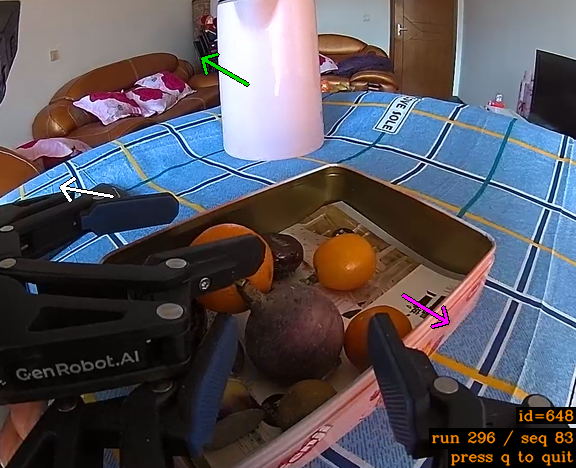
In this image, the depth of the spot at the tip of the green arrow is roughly 355.7 cm.
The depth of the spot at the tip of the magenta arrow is 14.9 cm.
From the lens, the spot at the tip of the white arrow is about 34.1 cm away.
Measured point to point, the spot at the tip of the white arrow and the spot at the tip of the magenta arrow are 42.6 cm apart.
